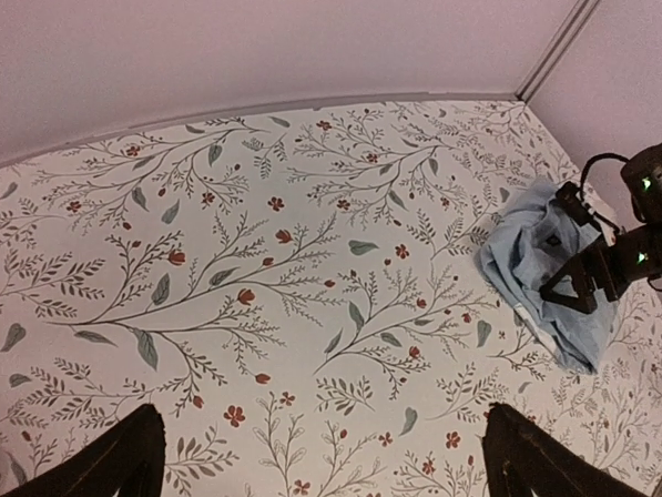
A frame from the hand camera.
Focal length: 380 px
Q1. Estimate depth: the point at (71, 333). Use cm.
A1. 26.4 cm

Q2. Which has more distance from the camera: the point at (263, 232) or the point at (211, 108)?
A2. the point at (211, 108)

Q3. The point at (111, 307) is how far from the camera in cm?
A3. 28.7 cm

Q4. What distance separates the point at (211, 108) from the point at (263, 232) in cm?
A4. 19.6 cm

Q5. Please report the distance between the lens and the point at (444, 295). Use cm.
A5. 38.7 cm

